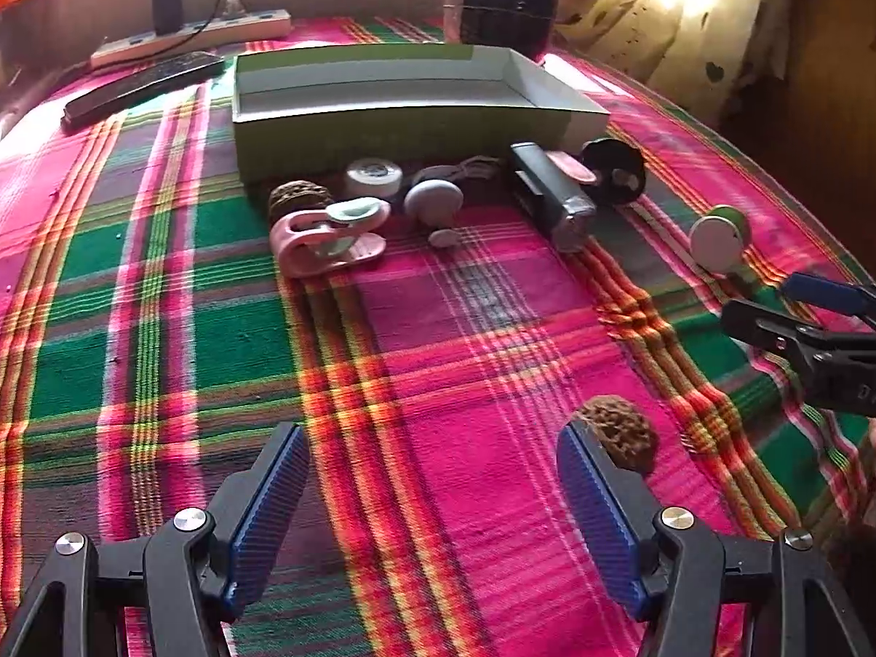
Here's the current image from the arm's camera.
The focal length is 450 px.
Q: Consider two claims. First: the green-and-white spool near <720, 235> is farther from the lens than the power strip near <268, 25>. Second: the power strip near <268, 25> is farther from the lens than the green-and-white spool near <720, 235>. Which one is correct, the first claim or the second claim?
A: the second claim
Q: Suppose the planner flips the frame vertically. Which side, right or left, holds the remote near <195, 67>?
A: left
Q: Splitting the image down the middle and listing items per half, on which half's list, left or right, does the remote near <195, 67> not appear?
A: right
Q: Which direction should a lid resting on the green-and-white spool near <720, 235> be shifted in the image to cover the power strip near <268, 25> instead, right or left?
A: left
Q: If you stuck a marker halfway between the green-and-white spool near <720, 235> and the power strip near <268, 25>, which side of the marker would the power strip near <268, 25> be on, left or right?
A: left
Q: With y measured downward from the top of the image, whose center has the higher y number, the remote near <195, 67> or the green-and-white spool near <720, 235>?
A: the green-and-white spool
